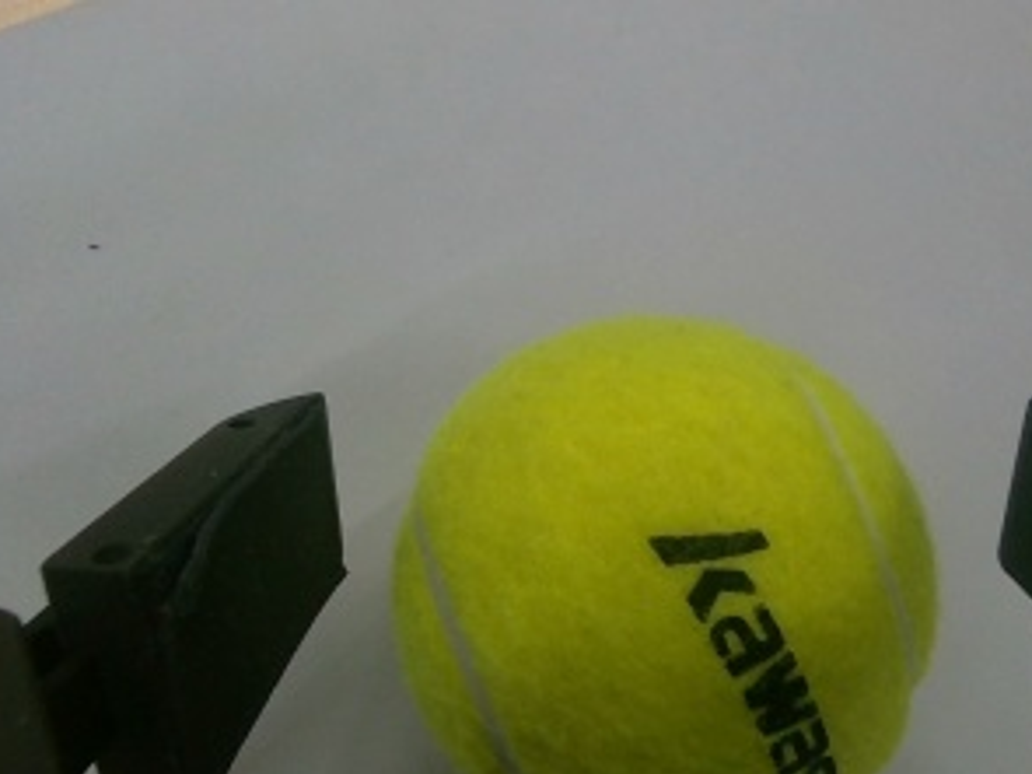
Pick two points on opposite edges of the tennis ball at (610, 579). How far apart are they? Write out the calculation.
True size ≈ 5.8 cm
Edges: (397, 579), (932, 579)
Size in pixels = 932 − 397 = 535 px
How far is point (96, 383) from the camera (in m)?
0.13
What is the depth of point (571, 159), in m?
0.17
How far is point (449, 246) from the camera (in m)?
0.15
